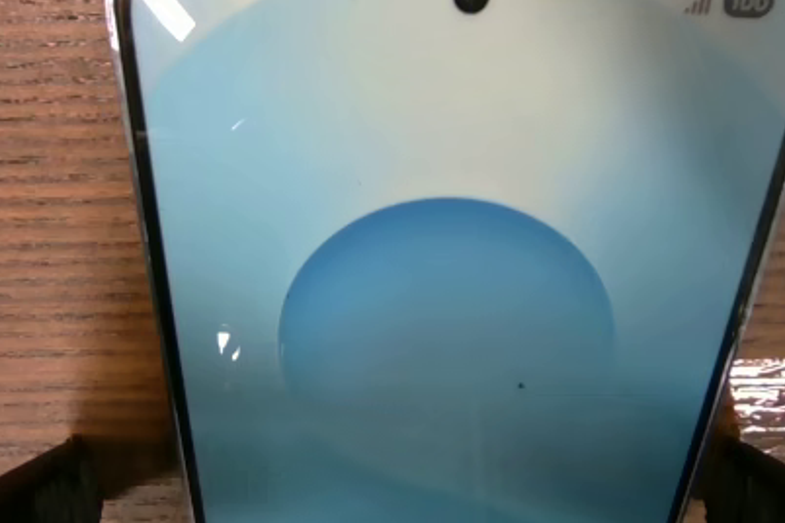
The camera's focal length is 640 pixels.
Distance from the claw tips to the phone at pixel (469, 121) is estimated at 56 millimeters.
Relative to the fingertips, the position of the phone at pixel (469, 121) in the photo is higher.
